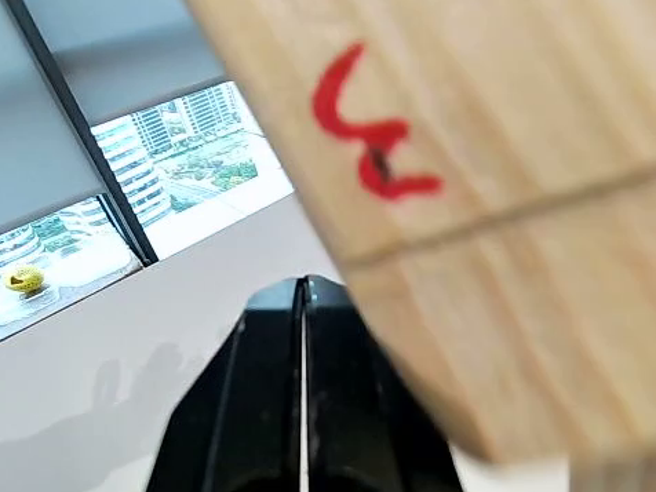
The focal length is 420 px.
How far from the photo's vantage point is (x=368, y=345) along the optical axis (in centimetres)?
7.1

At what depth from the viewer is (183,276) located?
50.4 centimetres

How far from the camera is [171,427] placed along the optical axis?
0.197ft

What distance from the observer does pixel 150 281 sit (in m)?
0.506

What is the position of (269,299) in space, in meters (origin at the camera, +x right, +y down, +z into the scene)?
(-0.012, 0.011, 0.083)

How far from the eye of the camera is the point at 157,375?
37.3cm

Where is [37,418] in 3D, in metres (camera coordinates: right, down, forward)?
(-0.259, 0.154, 0.354)

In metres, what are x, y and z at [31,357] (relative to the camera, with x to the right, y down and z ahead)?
(-0.319, 0.120, 0.427)

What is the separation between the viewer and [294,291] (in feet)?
0.287

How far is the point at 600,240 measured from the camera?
0.055m

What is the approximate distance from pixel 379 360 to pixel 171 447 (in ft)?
0.112

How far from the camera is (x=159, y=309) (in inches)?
17.95

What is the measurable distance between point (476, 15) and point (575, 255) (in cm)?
3.3

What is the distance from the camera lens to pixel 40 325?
0.472m

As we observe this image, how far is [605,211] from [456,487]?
40 millimetres
